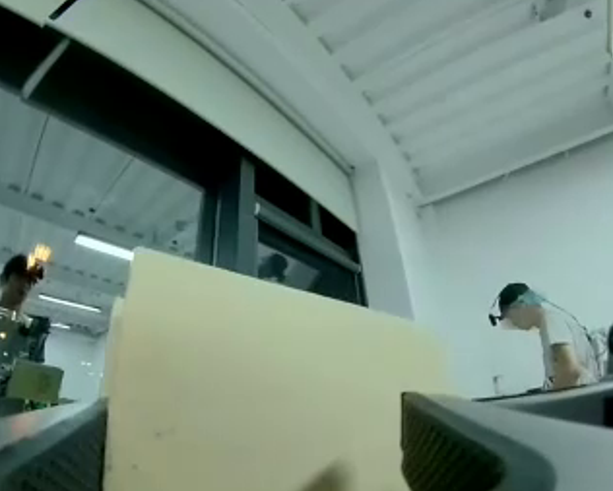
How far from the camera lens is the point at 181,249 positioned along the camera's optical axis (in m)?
3.319

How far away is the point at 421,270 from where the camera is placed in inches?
74.90

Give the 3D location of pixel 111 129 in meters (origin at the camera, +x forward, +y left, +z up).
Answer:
(0.925, 0.728, 0.460)

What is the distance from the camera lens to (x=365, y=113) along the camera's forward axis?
184.5 cm

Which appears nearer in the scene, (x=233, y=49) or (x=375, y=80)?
(x=233, y=49)

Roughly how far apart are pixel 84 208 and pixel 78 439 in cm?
319.1

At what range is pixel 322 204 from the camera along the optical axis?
57.41 inches

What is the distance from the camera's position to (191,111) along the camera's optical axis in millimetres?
892

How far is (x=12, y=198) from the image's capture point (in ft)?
6.462

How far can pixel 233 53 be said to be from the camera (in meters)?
1.161

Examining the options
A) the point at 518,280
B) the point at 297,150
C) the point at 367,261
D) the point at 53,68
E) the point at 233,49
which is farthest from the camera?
the point at 518,280

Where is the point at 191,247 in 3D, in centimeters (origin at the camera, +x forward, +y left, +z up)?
(329.1, 136.8, -1.7)

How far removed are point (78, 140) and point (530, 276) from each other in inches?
138.77

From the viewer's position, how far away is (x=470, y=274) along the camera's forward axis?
7.410 feet

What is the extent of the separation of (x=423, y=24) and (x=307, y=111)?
0.823 metres

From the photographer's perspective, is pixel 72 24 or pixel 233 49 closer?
pixel 72 24

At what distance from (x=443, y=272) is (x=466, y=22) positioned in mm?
1794

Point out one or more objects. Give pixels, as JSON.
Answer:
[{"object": "book", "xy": [262, 476]}]
